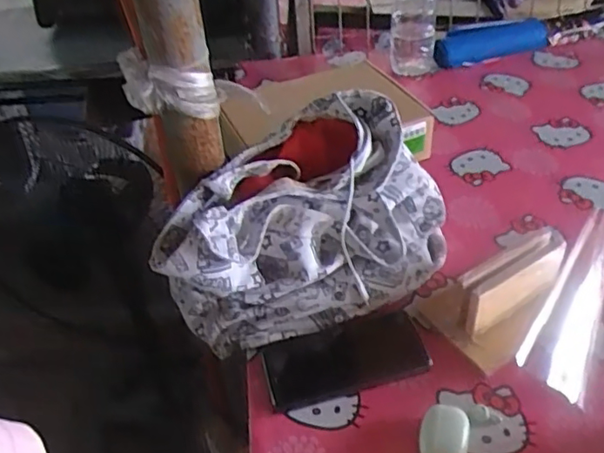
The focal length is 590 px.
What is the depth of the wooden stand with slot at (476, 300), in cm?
62.5
